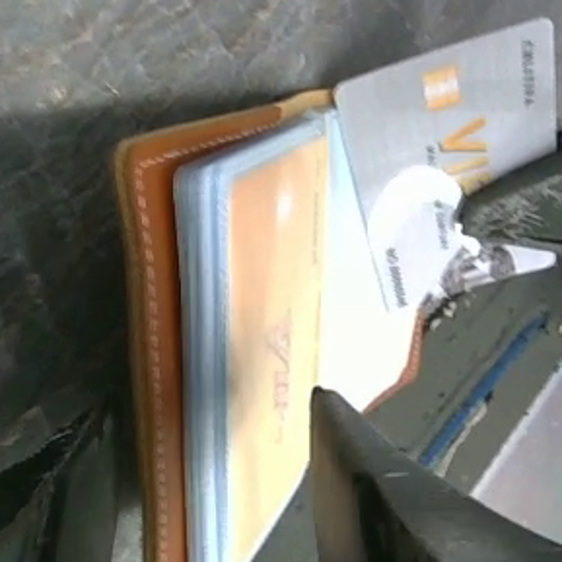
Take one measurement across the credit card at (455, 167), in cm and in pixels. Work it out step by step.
Real span: about 5.5 cm
Edge pixels: (356, 193), (554, 143)
Span in pixels = sqrt((554 - 356)^2 + (193 - 143)^2) = 204 px
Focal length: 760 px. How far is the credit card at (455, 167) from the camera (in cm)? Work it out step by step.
Depth = focal length * real span / span in pixels = 760 * 5.5 / 204 = 20.5 cm
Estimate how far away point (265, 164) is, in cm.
14.6
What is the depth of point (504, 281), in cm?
33.6
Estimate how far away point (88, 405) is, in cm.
15.6
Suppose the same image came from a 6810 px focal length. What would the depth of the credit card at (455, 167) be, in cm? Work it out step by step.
Depth = focal length * real span / span in pixels = 6810 * 5.5 / 204 = 183.6 cm
